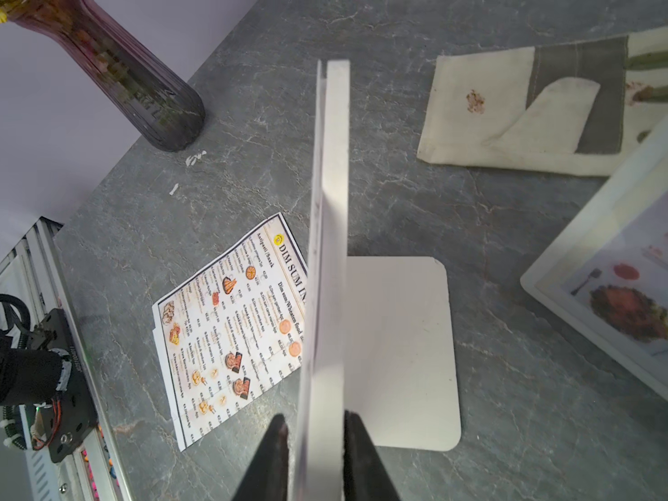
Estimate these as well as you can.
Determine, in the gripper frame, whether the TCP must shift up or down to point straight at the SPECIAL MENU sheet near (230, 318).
down

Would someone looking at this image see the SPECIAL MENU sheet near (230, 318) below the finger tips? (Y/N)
N

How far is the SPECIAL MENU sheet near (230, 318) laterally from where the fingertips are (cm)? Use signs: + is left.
+10

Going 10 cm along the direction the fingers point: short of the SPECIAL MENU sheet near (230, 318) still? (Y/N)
Y

